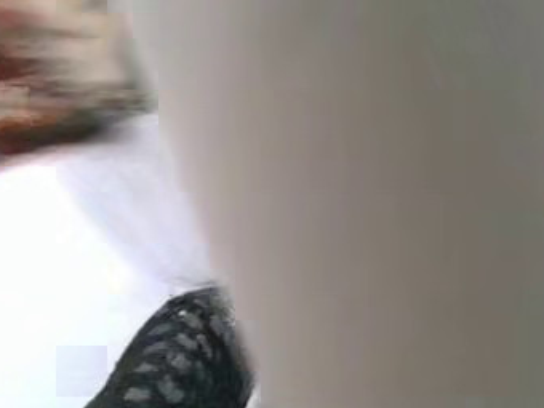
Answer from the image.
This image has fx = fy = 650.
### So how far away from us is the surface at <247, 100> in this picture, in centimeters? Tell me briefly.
Roughly 6.2cm.

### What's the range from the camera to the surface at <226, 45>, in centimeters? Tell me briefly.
Around 6.2cm.

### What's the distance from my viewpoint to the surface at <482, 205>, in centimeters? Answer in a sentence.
It's about 5.4cm away.

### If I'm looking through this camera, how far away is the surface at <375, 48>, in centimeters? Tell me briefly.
Roughly 5.4cm from the viewpoint.

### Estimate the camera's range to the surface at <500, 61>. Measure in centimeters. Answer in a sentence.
The surface at <500, 61> sits about 5.3cm away.

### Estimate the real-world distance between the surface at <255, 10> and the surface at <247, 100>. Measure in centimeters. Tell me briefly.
Best guess: 0.8cm.

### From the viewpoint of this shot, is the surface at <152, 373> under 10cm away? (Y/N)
Y

